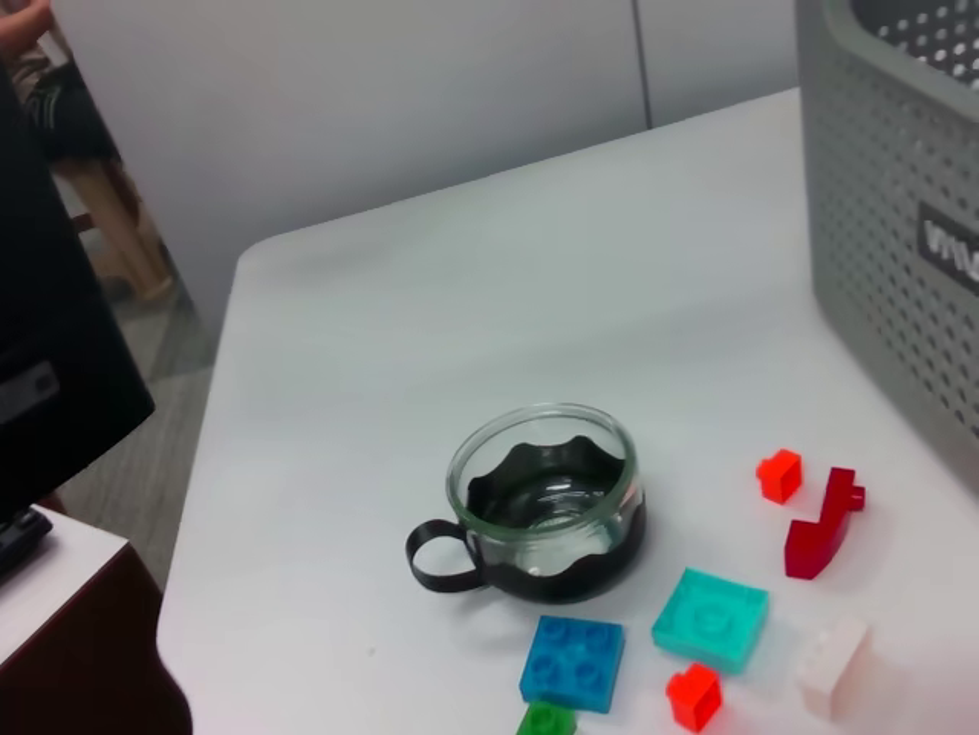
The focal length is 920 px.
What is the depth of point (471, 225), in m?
0.649
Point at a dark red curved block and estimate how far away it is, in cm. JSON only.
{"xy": [814, 544], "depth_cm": 34.3}
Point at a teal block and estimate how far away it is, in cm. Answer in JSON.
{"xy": [712, 619], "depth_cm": 33.3}
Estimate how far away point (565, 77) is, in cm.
71.1
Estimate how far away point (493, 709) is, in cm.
33.6
